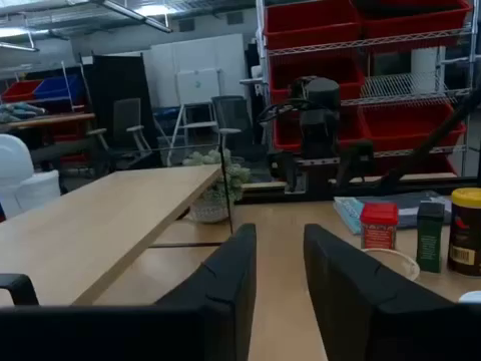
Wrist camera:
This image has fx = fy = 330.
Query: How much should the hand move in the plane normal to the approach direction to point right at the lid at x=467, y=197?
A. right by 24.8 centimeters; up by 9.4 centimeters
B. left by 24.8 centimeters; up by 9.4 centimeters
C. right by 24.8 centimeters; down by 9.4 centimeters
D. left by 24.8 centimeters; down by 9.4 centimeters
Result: C
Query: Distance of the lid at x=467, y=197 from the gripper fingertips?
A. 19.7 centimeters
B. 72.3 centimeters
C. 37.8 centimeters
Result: C
